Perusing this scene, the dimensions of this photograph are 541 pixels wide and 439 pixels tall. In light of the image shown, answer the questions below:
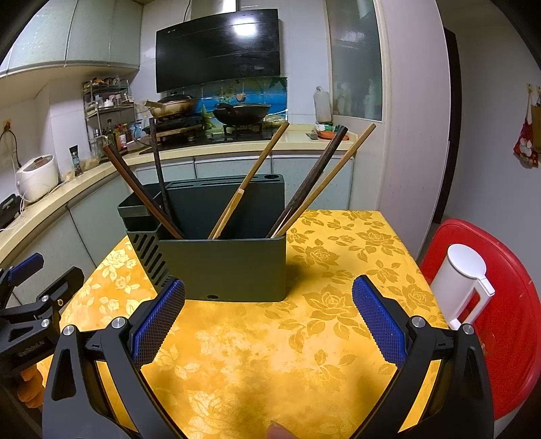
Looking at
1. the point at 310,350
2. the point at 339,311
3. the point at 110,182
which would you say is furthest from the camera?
the point at 110,182

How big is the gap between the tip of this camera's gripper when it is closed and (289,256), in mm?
248

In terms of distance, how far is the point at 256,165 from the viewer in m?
0.224

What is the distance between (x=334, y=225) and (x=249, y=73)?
1.126 meters

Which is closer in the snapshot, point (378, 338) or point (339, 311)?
point (378, 338)

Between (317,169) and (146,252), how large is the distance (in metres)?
0.242

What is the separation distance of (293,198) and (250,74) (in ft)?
3.934

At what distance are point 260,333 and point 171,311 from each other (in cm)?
18.8

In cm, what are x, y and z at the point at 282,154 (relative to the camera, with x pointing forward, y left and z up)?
(88.7, -6.1, 29.9)

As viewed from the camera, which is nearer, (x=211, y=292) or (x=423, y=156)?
(x=211, y=292)

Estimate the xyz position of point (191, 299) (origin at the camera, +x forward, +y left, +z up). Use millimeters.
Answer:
(289, 118, -119)

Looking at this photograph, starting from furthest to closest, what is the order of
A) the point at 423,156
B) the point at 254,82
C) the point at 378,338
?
the point at 254,82, the point at 423,156, the point at 378,338

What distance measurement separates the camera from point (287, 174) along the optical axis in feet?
3.052

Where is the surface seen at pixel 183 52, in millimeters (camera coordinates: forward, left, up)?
(935, 555, 1107)

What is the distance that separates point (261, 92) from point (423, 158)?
1.083 metres

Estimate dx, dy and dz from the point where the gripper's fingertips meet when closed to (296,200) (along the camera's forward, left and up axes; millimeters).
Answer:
(106, -31, 60)

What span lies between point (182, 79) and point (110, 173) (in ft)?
2.493

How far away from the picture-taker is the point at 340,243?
39.5 cm

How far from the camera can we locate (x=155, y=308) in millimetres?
75

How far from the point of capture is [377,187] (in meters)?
0.679

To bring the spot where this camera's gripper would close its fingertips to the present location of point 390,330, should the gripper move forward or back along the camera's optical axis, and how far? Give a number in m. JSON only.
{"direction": "back", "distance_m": 0.070}

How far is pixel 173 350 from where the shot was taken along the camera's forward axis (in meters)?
0.210

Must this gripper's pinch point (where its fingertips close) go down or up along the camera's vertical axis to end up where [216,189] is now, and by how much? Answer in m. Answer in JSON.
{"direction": "up", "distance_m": 0.075}

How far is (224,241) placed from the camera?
0.229 meters

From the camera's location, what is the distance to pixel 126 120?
45.78 inches

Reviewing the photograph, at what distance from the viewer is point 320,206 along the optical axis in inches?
39.60

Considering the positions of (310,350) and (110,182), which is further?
(110,182)
